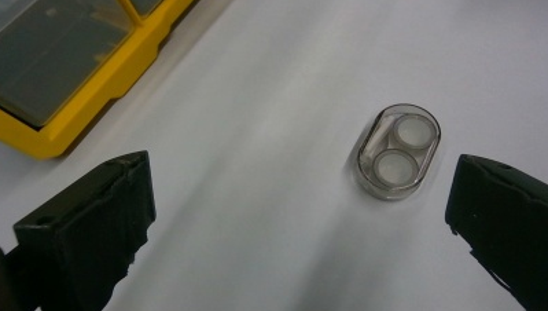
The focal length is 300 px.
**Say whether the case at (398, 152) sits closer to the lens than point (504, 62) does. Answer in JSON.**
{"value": true}

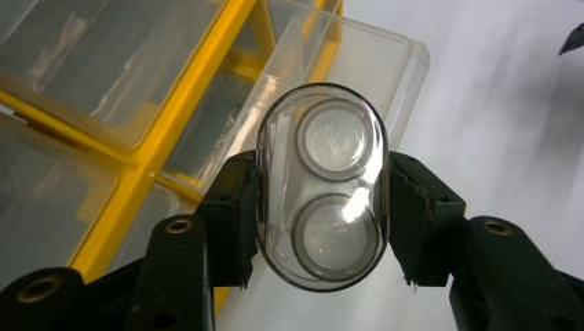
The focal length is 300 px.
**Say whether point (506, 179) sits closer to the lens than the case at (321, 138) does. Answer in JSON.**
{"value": false}

